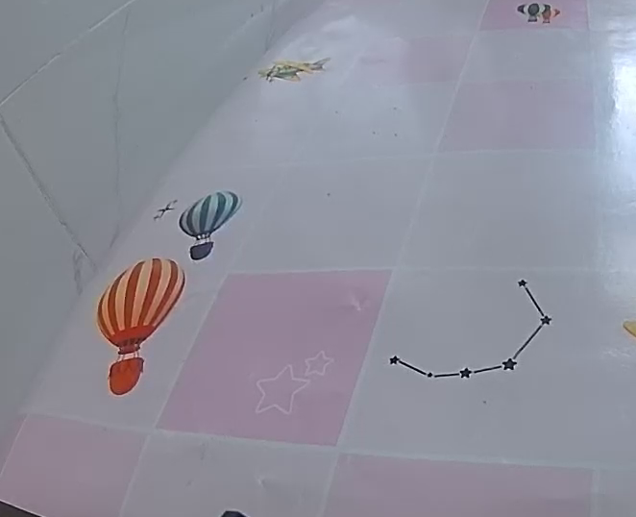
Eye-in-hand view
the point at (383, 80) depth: 438mm.
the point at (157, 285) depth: 332mm.
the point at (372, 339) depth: 251mm.
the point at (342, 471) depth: 208mm.
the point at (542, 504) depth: 171mm.
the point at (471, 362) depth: 224mm.
